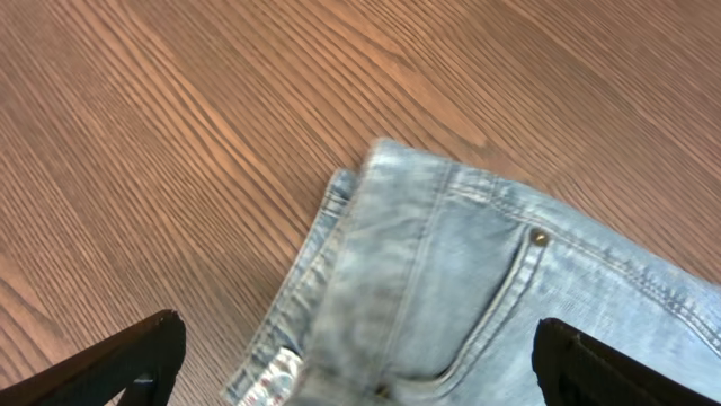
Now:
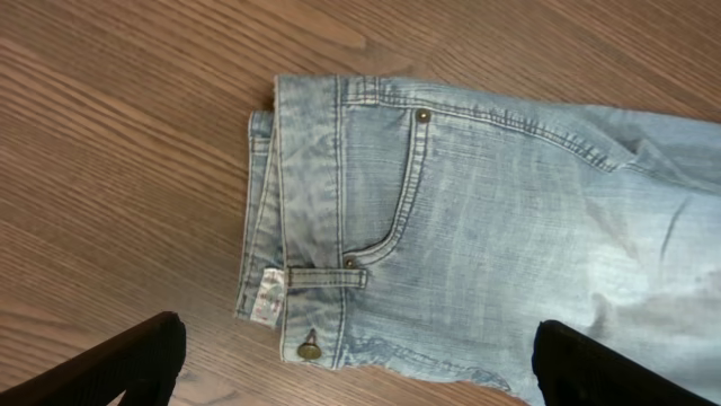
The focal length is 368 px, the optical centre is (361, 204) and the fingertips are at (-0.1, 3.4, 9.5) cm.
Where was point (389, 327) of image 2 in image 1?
out of view
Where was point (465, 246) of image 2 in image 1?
out of view
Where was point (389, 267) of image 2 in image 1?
out of view
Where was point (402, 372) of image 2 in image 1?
out of view
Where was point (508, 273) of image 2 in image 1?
out of view
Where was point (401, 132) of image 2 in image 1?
[505, 248]
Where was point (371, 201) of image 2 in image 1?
[438, 319]
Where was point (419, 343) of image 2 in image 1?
out of view
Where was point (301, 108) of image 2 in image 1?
[395, 179]
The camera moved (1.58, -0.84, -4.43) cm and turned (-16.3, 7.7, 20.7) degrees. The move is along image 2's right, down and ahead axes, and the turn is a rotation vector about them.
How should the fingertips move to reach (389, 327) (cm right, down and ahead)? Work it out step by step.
Match in image 1: out of view, so can't triangulate
Depth ≈ 27.6 cm
Right of the camera = (x − centre x) × depth ÷ focal length = (389 − 361) × 27.6 ÷ 368 = 2.1 cm
Down from the camera = (y − centre y) × depth ÷ focal length = (327 − 204) × 27.6 ÷ 368 = 9.2 cm
Offset = (right, down, depth) − fingertips = (2.1, 9.2, 27.6) − (-0.1, 3.4, 9.5) = (2.2, 5.8, 18.1) cm
Is that point where the fingertips would close? no
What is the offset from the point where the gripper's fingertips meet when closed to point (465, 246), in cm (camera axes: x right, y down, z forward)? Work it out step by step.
Match in image 1: out of view, so can't triangulate
Depth ≈ 28.0 cm
Right of the camera = (x − centre x) × depth ÷ focal length = (465 − 361) × 28.0 ÷ 368 = 7.9 cm
Down from the camera = (y − centre y) × depth ÷ focal length = (246 − 204) × 28.0 ÷ 368 = 3.2 cm
Offset = (right, down, depth) − fingertips = (7.9, 3.2, 28.0) − (-0.1, 3.4, 9.5) = (8.0, -0.2, 18.5) cm
Is that point where the fingertips would close? no
